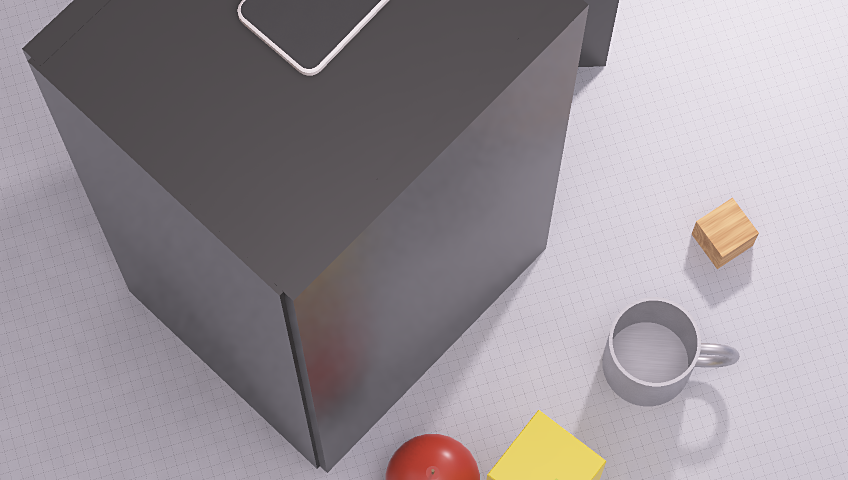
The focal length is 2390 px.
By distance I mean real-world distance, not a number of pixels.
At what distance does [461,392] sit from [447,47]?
577 millimetres

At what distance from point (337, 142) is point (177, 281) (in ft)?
1.055

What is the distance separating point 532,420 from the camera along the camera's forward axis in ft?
6.122

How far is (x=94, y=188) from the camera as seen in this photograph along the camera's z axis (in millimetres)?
1779

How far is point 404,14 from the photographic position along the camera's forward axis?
157.2 cm

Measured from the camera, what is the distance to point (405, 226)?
5.300 feet

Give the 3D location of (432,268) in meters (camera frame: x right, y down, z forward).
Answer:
(0.006, 0.021, 1.788)

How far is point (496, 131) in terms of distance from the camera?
1.626 m

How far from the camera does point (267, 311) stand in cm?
160.3

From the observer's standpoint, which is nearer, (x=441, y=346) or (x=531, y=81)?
(x=531, y=81)

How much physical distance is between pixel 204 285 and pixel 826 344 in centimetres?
62.9

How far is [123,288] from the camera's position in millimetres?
2108

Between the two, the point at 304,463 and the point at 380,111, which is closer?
the point at 380,111

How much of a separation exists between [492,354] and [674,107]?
283 mm

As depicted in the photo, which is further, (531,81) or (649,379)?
(649,379)

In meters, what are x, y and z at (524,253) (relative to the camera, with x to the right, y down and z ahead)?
(0.086, 0.012, 2.050)

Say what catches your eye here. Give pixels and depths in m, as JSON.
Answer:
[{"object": "cube", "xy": [724, 233], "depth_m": 2.082}]

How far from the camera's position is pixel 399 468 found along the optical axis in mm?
1996
